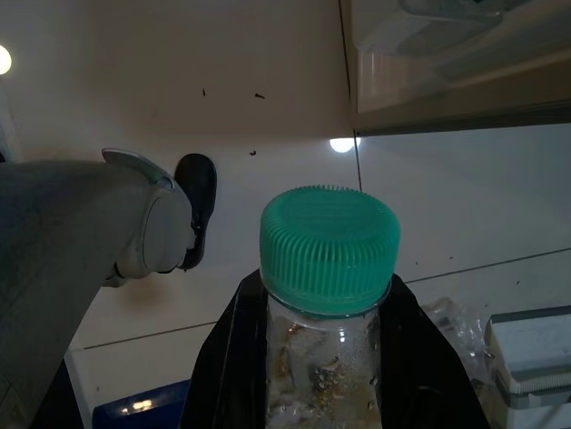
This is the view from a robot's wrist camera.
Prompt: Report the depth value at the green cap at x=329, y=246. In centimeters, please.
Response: 6.6 centimeters

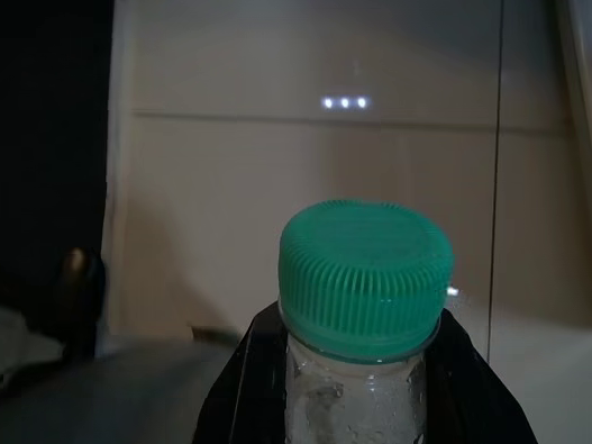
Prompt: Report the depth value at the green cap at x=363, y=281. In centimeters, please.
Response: 6.5 centimeters

